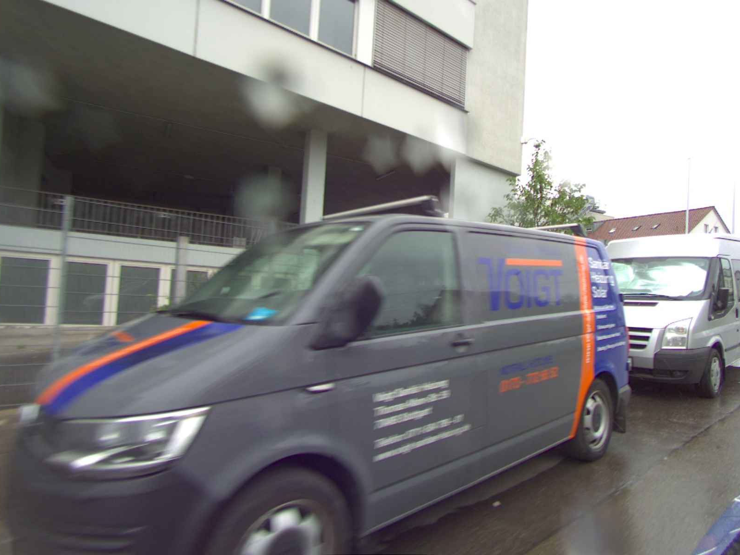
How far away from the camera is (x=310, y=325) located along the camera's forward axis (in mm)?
3808

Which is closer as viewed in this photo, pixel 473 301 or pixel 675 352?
pixel 473 301

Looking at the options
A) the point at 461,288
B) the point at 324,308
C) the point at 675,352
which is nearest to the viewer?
the point at 461,288

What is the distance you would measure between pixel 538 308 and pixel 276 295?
6.53 ft

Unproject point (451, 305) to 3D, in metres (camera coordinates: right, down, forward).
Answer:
(0.51, 0.17, 2.86)

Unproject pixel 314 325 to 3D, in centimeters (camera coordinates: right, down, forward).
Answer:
(-46, 39, 385)

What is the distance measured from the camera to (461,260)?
285 cm

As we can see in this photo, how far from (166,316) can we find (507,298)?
212cm

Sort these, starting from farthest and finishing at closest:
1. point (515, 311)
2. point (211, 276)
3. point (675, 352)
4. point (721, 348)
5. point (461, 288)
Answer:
point (721, 348) > point (675, 352) > point (211, 276) > point (515, 311) > point (461, 288)

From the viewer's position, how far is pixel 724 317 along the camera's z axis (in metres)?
6.08

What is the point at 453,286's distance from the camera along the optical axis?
2839 mm

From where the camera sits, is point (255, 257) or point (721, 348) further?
point (721, 348)

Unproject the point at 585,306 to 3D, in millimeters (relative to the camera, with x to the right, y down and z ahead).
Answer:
(1795, 234, 3785)

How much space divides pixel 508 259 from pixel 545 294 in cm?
47

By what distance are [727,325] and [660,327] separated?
118 centimetres

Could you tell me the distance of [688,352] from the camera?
5.59m

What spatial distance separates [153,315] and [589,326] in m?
3.26

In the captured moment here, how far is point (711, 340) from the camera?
19.1 ft

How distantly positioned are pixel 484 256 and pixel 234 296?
1.81 m

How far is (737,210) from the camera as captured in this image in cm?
2749

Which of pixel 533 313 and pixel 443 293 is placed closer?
pixel 443 293

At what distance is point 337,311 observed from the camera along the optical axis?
3.87 m

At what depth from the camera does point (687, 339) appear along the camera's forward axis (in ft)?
18.9
